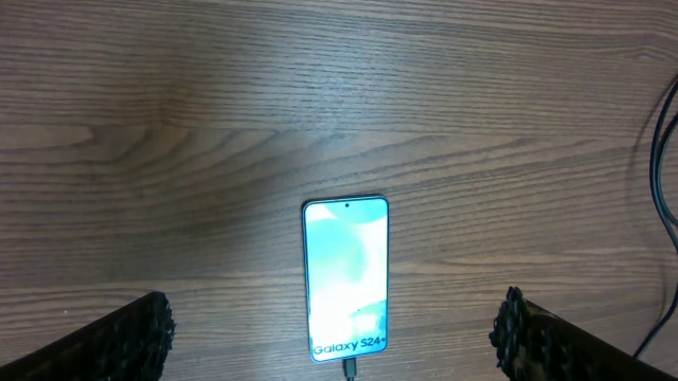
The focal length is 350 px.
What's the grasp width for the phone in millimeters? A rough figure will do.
approximately 74 mm
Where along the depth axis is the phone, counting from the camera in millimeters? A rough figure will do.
approximately 294 mm
